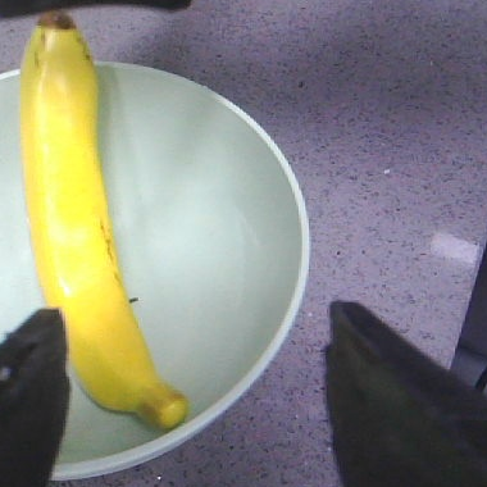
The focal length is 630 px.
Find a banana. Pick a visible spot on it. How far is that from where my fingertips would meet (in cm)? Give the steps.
Where the fingertips would meet: at (193, 379), depth ≈ 11.6 cm
Banana: at (71, 228), depth ≈ 28.6 cm
Forward = object depth - fingertip depth = 28.6 - 11.6 = 17.0 cm
Right of the fingertips ≈ -5.6 cm
Down from the fingertips ≈ -2.0 cm
Total distance = √(forward² + right² + down²) = √(17.0² + (-5.6)² + (-2.0)²) = 18.0 cm
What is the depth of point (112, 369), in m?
0.26
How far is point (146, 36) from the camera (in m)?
0.47
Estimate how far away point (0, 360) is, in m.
0.09
